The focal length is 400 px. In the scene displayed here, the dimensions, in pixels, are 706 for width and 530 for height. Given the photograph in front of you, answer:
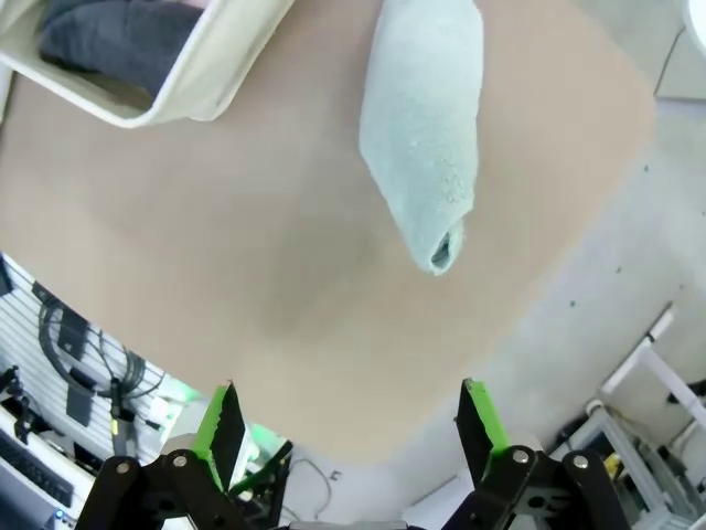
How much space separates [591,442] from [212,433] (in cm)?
187.6

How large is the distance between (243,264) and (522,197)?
0.939 feet

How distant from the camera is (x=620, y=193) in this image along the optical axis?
1214 millimetres

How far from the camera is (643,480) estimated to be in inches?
41.82

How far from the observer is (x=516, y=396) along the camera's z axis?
154.5 centimetres

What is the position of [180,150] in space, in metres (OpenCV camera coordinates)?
(-0.169, -0.120, 0.353)

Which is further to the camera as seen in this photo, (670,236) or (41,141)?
(670,236)

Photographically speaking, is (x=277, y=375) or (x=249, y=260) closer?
(x=249, y=260)

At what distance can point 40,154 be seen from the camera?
351 mm

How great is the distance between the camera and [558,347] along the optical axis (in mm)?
1452

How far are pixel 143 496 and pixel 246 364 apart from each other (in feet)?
1.210

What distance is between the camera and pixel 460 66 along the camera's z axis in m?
0.268

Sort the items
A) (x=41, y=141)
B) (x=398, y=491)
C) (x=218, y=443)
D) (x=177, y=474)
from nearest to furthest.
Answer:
(x=177, y=474) < (x=218, y=443) < (x=41, y=141) < (x=398, y=491)

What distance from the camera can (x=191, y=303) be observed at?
415 millimetres

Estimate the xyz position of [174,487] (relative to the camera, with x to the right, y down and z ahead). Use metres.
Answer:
(-0.045, 0.054, 0.084)

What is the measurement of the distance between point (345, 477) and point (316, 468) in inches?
5.93

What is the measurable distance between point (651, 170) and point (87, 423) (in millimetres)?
1891

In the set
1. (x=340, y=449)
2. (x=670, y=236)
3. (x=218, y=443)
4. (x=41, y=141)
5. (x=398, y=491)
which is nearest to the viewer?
(x=218, y=443)

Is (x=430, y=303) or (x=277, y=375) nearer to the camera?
(x=430, y=303)

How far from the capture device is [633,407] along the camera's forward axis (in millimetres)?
1577

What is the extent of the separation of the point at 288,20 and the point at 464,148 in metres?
0.222

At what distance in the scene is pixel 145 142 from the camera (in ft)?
1.147

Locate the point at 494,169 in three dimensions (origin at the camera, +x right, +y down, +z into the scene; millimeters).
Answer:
(133, -99, 354)
